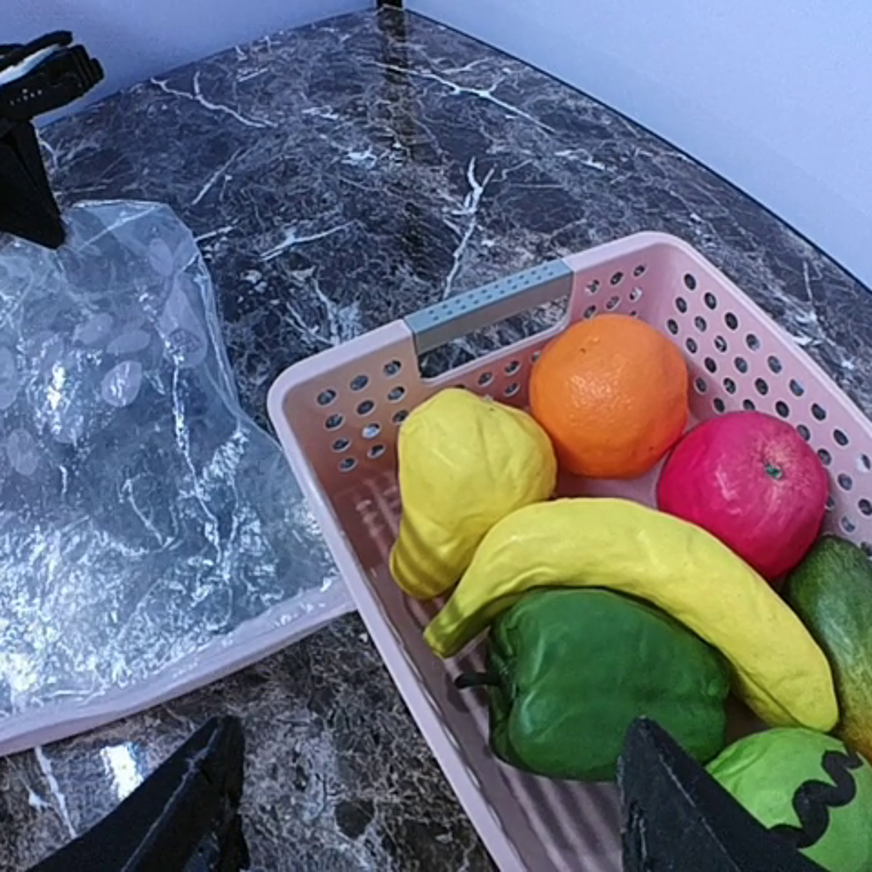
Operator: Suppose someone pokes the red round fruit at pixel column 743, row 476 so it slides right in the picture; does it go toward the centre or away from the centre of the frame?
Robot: away from the centre
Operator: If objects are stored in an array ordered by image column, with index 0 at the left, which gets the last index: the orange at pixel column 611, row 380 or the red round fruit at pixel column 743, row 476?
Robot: the red round fruit
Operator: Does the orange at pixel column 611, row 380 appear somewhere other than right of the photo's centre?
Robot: no
